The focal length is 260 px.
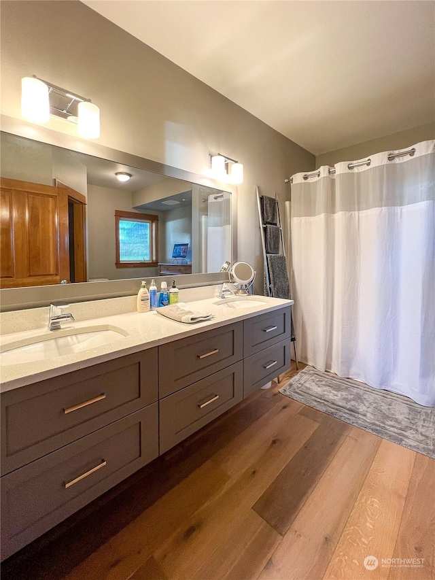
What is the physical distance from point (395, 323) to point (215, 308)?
158 centimetres

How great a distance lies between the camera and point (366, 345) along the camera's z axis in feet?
7.57

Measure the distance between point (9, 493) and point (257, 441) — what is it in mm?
1261

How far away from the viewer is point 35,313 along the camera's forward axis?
1186mm

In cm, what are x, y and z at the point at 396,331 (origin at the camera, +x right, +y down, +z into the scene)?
(150, 35, 215)

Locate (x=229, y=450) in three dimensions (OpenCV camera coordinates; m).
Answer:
(0.07, 0.95, 1.53)

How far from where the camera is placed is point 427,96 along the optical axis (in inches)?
81.1

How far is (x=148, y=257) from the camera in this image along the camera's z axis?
1.64 m

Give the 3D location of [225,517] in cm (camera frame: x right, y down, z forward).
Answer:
(3, 100, 113)

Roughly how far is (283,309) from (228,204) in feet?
3.23

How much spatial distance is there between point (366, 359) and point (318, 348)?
0.41m

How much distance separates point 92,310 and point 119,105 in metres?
1.16

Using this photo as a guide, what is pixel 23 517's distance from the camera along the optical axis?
773mm

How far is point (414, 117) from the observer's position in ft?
7.71

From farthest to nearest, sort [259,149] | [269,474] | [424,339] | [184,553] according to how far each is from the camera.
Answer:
[259,149] > [424,339] > [269,474] > [184,553]

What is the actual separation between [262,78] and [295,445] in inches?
98.5

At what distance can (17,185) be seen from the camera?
114cm

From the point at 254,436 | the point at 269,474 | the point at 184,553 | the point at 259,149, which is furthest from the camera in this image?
the point at 259,149

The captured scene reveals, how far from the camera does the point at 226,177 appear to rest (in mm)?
2078

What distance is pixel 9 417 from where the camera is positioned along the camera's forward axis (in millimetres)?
730

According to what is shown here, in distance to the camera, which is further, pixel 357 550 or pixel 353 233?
pixel 353 233

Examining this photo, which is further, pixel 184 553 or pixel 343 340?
pixel 343 340

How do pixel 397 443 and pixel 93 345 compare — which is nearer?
pixel 93 345
